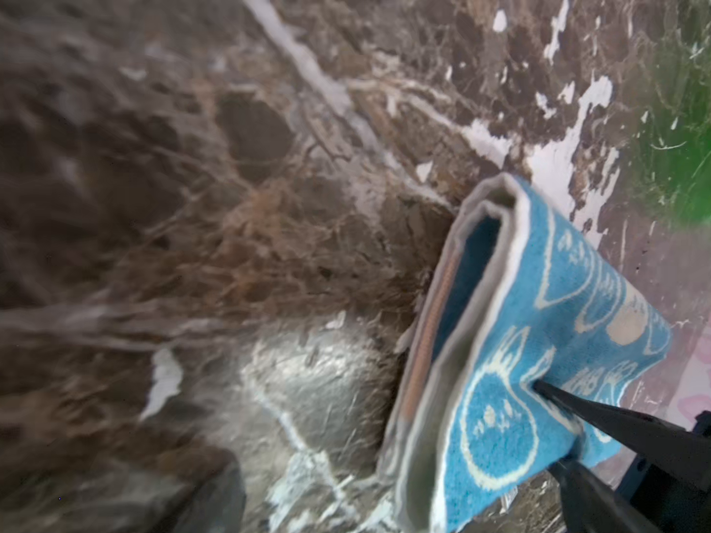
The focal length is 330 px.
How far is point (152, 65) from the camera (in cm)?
6.0
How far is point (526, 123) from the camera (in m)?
0.13
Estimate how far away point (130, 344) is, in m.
0.07
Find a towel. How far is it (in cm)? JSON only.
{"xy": [529, 312], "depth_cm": 13.5}
